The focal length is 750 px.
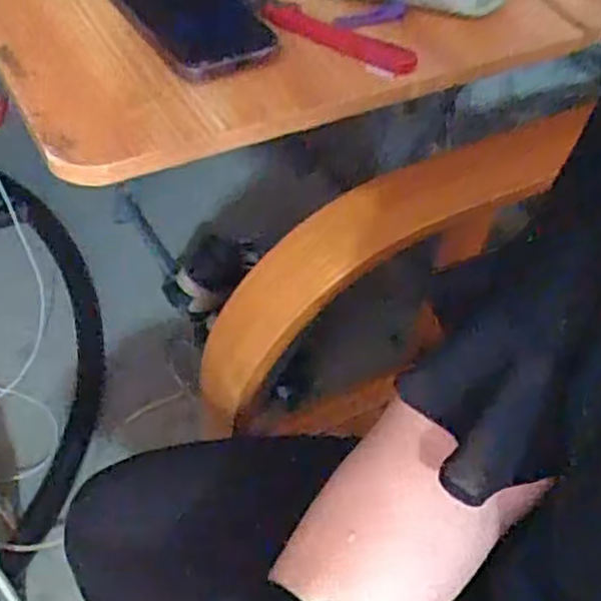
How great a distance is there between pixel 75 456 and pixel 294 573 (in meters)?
0.820

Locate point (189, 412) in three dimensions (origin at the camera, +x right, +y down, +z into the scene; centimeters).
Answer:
(-16.2, 16.3, 109.3)

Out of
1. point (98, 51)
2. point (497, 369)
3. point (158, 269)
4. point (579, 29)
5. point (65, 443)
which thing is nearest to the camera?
point (497, 369)

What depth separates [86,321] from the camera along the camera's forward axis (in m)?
1.173

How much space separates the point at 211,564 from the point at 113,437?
1.774 ft

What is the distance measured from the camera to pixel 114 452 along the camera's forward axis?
3.418 feet

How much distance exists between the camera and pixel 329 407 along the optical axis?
71.8 centimetres

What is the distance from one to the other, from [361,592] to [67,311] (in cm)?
91.1

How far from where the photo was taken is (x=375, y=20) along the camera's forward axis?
58.4 centimetres

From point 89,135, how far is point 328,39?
0.195 metres

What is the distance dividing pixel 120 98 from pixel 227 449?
0.275 meters

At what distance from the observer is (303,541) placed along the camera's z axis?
1.235ft

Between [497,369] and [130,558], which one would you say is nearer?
[497,369]

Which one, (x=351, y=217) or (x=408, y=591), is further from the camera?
(x=351, y=217)

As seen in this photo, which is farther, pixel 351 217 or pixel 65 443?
pixel 65 443

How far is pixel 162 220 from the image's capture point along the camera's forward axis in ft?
3.940

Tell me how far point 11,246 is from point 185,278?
0.386 metres

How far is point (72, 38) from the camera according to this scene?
1.778 feet

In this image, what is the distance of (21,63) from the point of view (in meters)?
0.513

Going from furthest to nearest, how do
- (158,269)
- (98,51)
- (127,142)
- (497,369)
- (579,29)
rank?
(158,269) > (579,29) > (98,51) > (127,142) > (497,369)

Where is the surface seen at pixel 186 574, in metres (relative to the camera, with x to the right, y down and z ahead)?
(-0.084, 0.202, 0.548)

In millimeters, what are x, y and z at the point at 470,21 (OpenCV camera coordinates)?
(128, -210, 581)

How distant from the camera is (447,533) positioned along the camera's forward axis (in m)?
0.369
